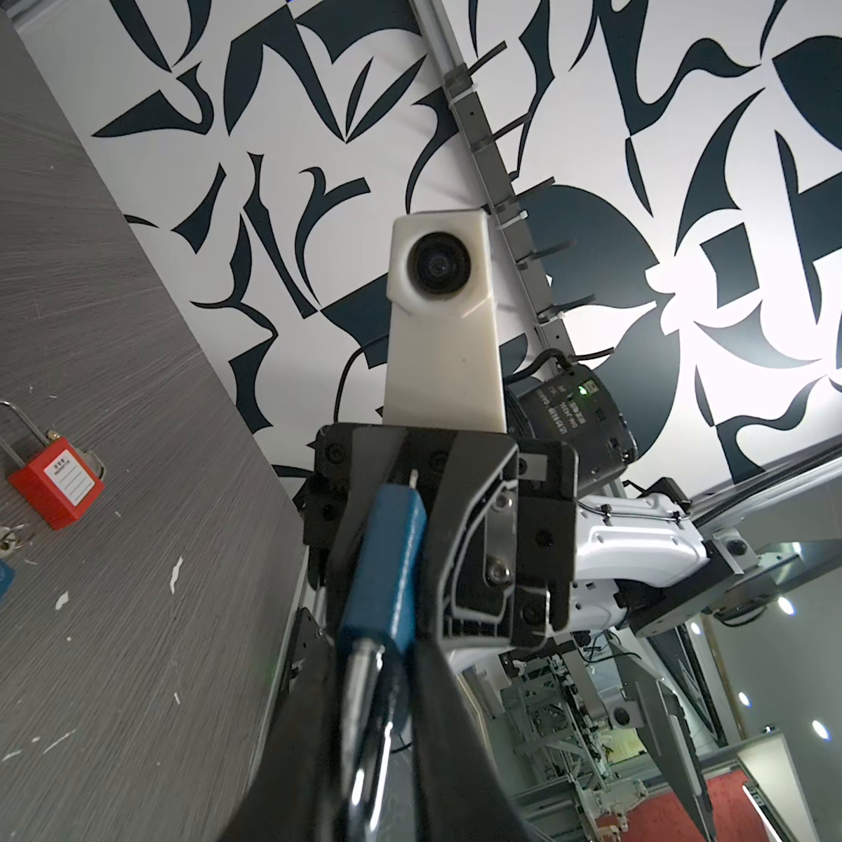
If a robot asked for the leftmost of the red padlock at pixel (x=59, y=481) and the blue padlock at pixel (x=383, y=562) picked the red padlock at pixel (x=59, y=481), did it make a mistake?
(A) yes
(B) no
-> B
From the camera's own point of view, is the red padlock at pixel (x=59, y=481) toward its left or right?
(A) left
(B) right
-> A
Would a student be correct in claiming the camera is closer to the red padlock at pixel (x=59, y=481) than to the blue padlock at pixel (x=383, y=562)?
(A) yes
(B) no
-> B
